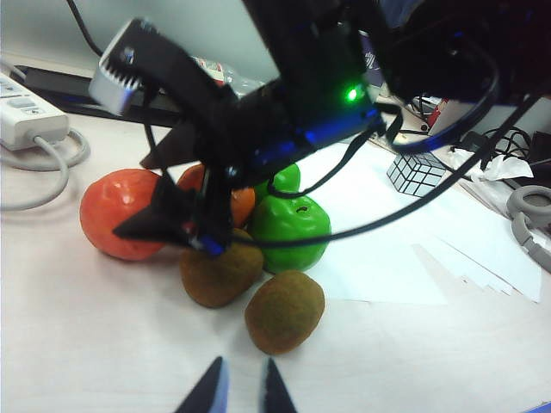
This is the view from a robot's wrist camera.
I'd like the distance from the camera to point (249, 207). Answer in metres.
~0.365 m
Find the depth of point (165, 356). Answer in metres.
~0.277 m
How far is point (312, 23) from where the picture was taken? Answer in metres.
~0.210 m
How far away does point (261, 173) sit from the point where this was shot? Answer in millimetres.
~266 mm
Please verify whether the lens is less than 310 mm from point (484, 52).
Yes
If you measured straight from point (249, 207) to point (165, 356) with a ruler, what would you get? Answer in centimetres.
~14.6 cm
